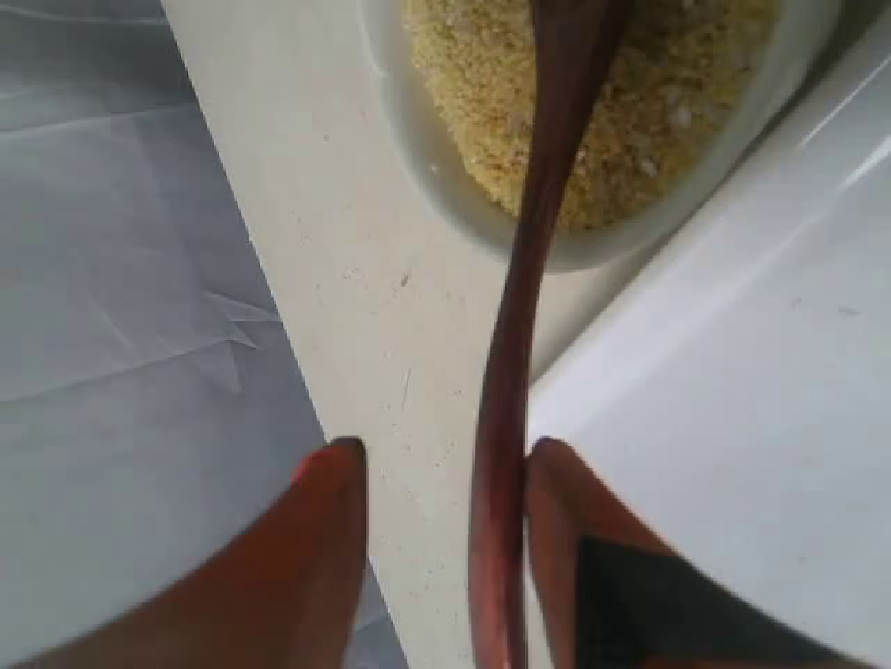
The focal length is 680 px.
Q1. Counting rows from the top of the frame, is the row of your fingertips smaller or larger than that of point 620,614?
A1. The row number is smaller for the fingertips.

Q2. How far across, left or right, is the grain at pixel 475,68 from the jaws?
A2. Best guess: 0.006 m to the right.

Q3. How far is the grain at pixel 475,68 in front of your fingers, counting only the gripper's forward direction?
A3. 0.072 m or so.

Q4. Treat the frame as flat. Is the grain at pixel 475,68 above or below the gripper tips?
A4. In the frame, the grain at pixel 475,68 is above the gripper tips.

